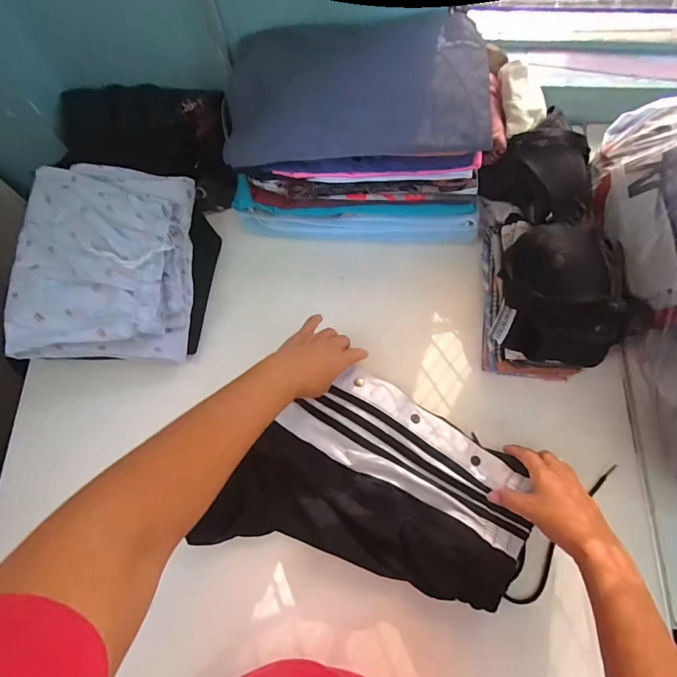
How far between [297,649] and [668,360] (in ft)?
1.657

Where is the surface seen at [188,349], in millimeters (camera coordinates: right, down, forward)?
(-196, 15, 532)

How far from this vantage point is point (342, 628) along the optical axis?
45.3 centimetres

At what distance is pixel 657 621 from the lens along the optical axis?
0.306 m

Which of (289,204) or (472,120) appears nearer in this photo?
(472,120)

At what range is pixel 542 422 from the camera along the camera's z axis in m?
0.515

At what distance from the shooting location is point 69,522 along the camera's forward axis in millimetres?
219

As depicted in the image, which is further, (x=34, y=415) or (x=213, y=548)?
(x=34, y=415)

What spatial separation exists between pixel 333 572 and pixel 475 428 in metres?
0.241

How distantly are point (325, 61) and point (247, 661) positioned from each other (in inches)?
26.64

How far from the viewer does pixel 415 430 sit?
0.481m

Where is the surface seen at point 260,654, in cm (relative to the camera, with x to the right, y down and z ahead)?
(-8.5, 34.4, 44.4)

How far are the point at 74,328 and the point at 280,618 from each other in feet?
1.328

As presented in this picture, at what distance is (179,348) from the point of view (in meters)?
0.520

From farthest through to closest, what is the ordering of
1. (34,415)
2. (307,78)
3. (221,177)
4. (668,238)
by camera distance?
1. (221,177)
2. (34,415)
3. (307,78)
4. (668,238)

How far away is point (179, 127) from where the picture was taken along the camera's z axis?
1.832ft

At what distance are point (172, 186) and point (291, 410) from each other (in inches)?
13.24

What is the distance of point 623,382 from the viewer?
0.527 metres

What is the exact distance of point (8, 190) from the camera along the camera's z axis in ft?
2.028

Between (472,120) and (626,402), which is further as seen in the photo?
(626,402)

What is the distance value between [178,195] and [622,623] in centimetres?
62.5

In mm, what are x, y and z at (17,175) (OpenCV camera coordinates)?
(-485, -246, 614)

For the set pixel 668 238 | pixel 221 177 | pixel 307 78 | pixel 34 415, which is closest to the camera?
pixel 668 238
